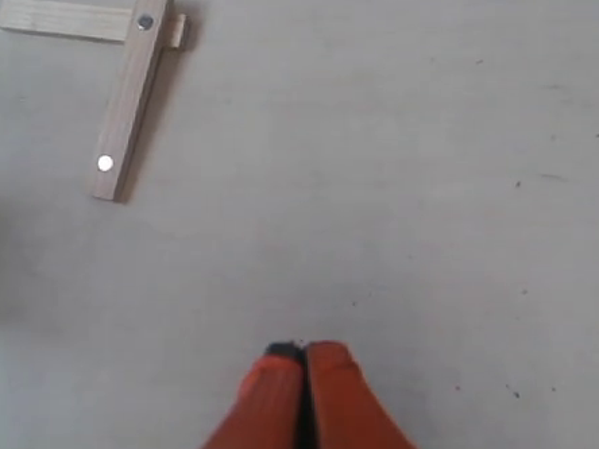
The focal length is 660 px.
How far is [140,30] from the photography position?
329 mm

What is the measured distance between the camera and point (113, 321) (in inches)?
12.40

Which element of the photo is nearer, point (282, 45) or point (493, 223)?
point (493, 223)

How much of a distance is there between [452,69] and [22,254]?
22.6cm

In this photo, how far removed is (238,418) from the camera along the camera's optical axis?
0.293ft

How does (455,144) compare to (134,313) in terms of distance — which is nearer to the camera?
(455,144)

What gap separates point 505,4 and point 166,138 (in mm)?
170

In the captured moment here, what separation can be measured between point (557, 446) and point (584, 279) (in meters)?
0.066

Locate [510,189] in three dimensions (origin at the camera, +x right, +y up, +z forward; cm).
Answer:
(9.0, 1.5, 28.1)

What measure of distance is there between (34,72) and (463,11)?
22.1cm

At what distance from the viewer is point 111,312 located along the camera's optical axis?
316mm

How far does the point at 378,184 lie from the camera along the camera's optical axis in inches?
11.67

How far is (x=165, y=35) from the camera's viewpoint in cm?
33.2

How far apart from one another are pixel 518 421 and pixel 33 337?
0.223 m

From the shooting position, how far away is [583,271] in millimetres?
268

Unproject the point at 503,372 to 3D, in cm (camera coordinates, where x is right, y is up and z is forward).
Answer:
(8.2, -5.9, 26.8)

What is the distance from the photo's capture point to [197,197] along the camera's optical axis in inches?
12.49

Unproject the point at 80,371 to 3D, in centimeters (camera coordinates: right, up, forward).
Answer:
(-10.2, -6.8, 31.4)

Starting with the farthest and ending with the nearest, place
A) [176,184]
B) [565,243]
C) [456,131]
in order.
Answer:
[176,184]
[456,131]
[565,243]

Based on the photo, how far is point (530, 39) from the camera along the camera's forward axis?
0.292 metres

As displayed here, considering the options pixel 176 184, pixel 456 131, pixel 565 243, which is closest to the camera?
pixel 565 243

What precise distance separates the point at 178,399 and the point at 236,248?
7.2 cm
